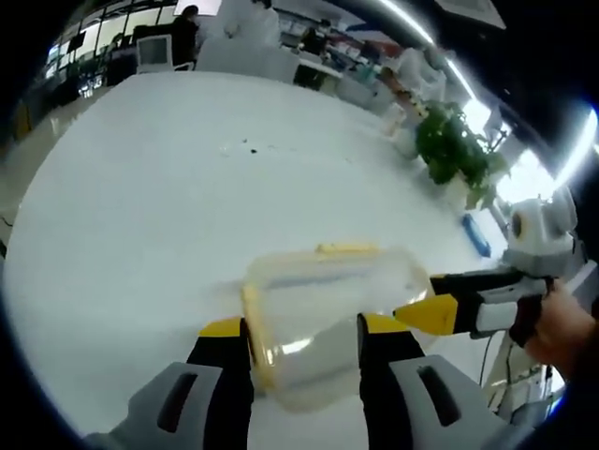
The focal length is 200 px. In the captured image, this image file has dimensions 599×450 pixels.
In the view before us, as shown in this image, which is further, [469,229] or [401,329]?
[469,229]

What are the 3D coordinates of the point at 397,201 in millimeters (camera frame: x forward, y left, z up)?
(395, -198, 51)

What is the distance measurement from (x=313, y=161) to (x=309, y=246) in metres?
0.184

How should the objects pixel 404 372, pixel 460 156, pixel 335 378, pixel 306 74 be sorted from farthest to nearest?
pixel 306 74 → pixel 460 156 → pixel 335 378 → pixel 404 372

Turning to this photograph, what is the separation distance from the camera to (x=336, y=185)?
334 millimetres

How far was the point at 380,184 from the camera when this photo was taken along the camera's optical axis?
40.8cm

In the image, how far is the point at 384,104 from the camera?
1137 mm

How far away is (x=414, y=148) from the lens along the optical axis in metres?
0.600

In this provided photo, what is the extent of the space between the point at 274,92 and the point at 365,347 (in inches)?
28.20

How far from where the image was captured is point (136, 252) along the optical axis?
0.473ft

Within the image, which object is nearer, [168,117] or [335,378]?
[335,378]

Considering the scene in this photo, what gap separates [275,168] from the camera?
0.300 meters

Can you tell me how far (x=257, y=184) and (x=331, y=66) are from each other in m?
4.548

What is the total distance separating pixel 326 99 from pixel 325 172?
1.930 ft

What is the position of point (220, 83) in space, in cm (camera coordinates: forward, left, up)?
(47.9, 27.5, 45.5)

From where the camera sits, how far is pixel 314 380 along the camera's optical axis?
13.1cm

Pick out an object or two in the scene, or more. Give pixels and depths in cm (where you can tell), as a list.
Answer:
- white counter (140, 206): 17.2 cm
- yellow strip (255, 337)
- clear plastic food container (328, 319)
- potted green plant (454, 150): 40.9 cm

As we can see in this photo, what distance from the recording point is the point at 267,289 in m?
0.172
